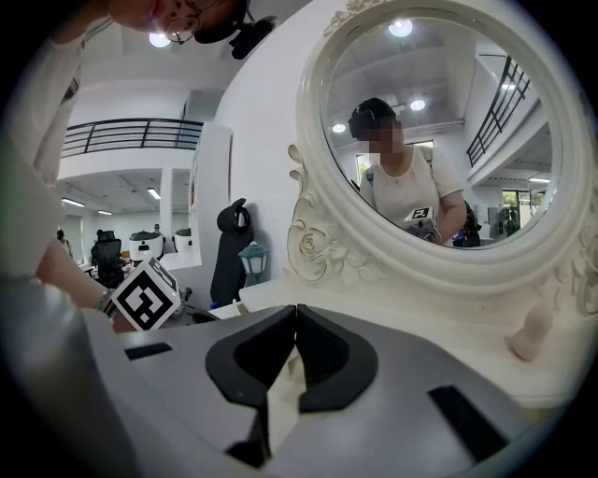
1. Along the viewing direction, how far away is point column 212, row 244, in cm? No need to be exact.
94 cm
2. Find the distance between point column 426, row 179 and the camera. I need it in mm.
154 mm
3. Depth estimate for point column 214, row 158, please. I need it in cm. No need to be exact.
93 cm
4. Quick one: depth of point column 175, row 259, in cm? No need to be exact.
109 cm
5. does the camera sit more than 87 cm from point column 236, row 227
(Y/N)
N
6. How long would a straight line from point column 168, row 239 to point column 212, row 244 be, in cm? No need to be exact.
209 cm
